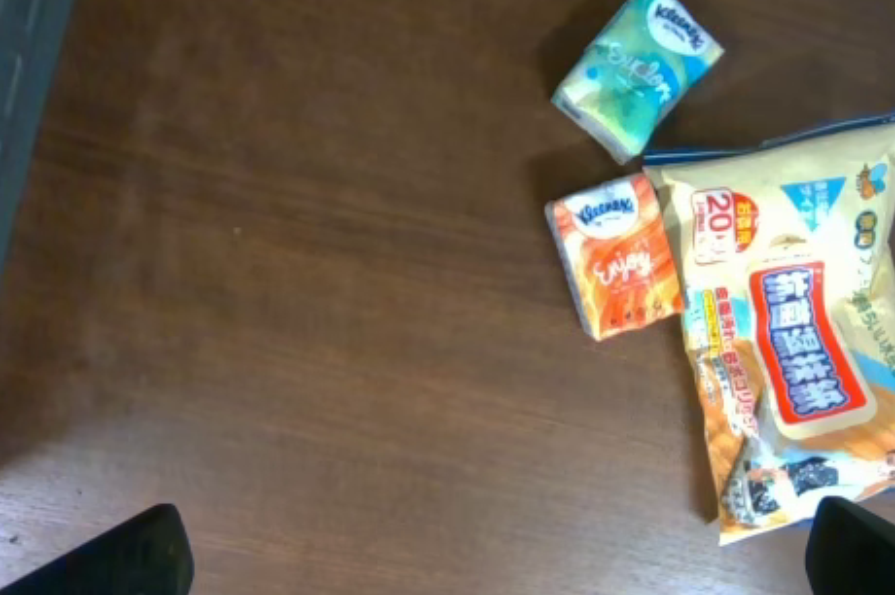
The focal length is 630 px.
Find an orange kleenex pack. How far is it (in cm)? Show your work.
Position in the image: (608, 228)
Edges: (595, 187), (640, 327)
Size in pixels = sqrt((640 - 595)^2 + (327 - 187)^2) = 147 px
Physical size ≈ 7.6 cm
Depth = focal length * physical size / size in pixels = 630 * 7.6 / 147 = 32.6 cm
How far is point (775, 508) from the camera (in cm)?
32.7
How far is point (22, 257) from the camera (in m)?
0.315
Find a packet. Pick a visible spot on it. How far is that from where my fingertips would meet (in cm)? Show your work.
Where the fingertips would meet: at (498, 538), depth ≈ 9.5 cm
Packet: at (650, 53), depth ≈ 31.4 cm
Ahead = object depth - fingertip depth = 31.4 - 9.5 = 21.9 cm
Right of the fingertips ≈ 7.4 cm
Down from the fingertips ≈ -16.4 cm
Straight-line distance = sqrt(ahead^2 + right^2 + down^2) = sqrt(21.9^2 + 7.4^2 + (-16.4)^2) = 28.3 cm
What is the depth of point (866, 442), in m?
0.319
